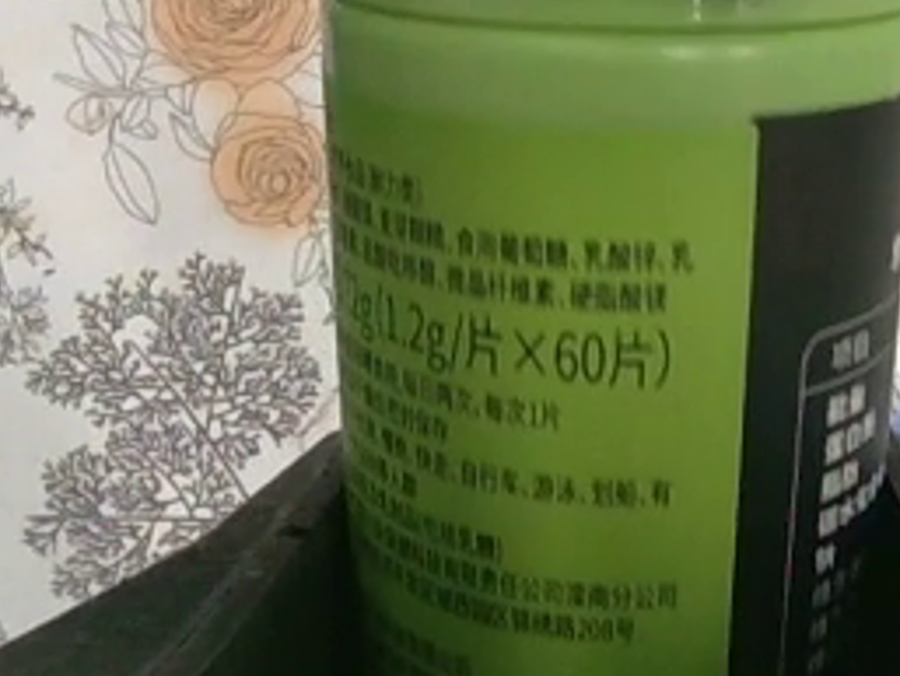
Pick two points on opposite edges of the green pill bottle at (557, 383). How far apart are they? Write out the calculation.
Actual size ≈ 4.4 cm
Edges: (344, 383), (891, 383)
Apparent size = 891 − 344 = 547 px
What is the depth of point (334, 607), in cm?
12.1
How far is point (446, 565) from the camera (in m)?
0.108
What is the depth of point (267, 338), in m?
0.302
